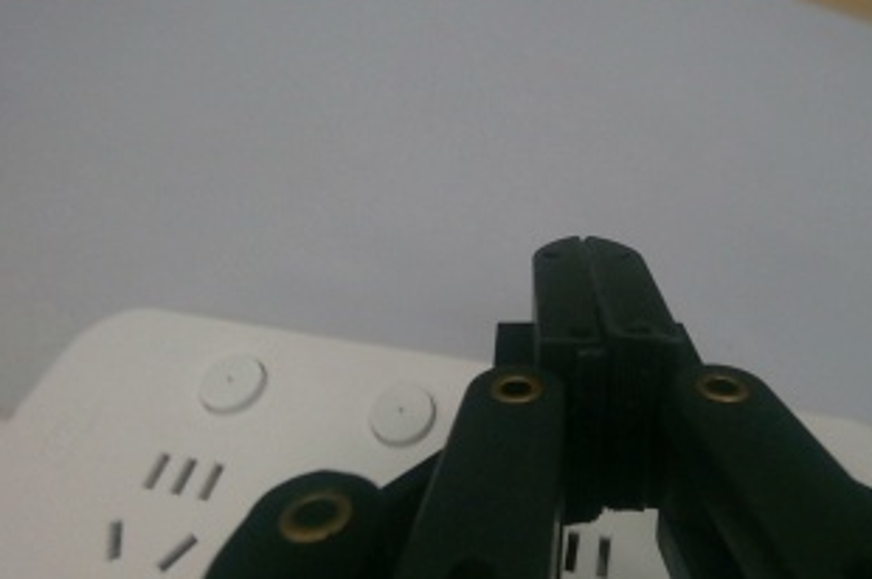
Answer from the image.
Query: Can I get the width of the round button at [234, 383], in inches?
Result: 0.6in wide.
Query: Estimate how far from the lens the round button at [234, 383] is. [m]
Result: It's roughly 0.142m from the lens.
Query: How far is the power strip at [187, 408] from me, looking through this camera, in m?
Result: I'd estimate 0.140m.
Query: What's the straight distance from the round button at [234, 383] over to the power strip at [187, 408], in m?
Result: About 0.012m apart.
